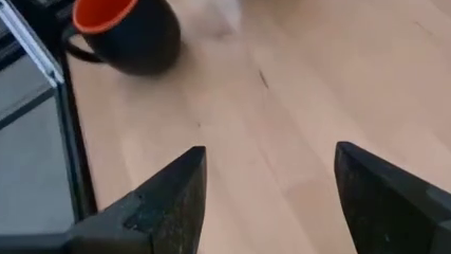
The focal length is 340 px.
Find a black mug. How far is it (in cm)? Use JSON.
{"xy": [126, 22], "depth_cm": 34.7}
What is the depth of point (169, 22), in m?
0.389
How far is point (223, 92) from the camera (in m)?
0.385
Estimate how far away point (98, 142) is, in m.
0.412
